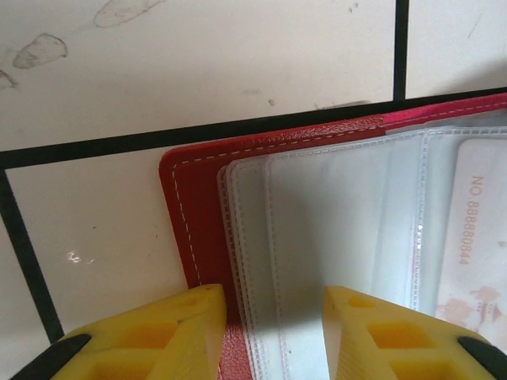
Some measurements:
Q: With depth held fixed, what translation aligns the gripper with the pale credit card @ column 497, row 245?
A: right by 2.8 inches, then up by 0.3 inches
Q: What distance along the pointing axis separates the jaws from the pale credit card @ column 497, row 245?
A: approx. 0.6 inches
